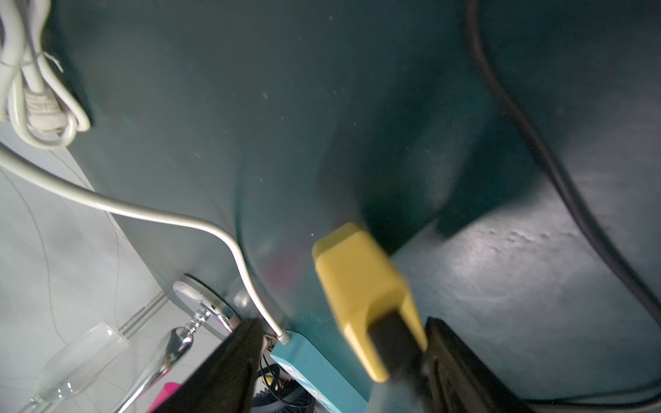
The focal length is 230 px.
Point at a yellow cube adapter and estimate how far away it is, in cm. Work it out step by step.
Pixel: (366, 288)
Opposite edges: (336, 321), (402, 277)
Size in the image = sqrt((402 - 336)^2 + (321 - 277)^2) = 79 px
Real size ≈ 2.7 cm
Depth = focal length * real size / size in the image = 230 * 2.7 / 79 = 7.9 cm
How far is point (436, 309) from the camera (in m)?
0.13
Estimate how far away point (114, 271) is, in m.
0.59
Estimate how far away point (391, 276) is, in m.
0.08
